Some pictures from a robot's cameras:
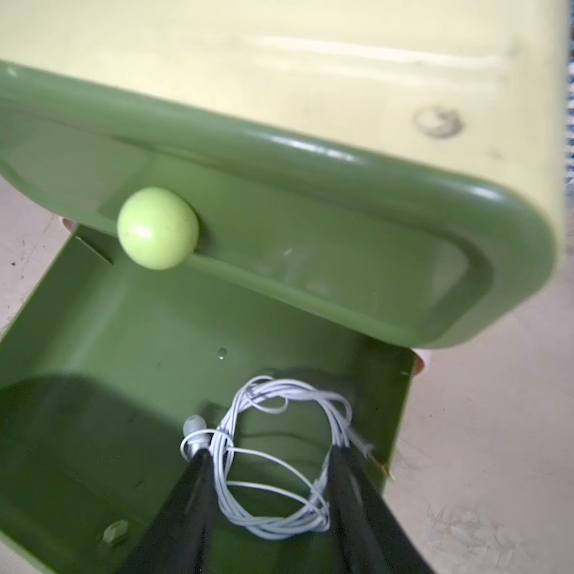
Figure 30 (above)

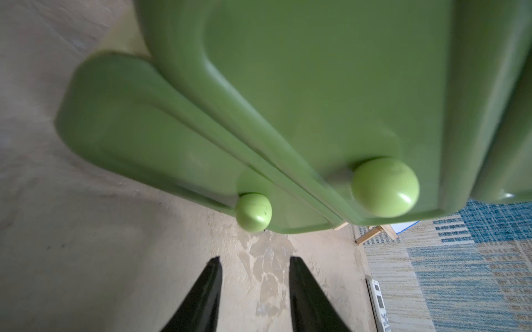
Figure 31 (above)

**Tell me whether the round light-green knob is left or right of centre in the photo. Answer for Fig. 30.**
left

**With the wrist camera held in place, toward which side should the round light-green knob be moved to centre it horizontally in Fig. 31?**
left

